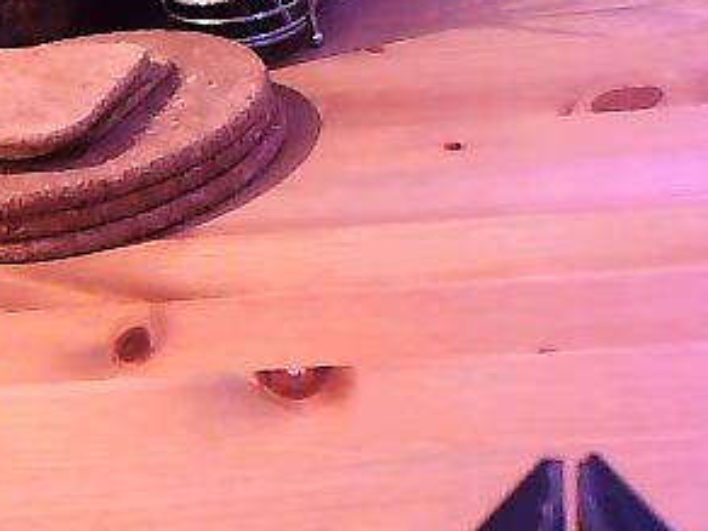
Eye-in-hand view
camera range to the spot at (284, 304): 40.8 cm.
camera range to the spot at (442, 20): 62.3 cm.
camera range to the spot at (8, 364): 40.8 cm.
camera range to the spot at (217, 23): 62.3 cm.
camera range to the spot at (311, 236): 44.4 cm.
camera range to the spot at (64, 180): 45.4 cm.
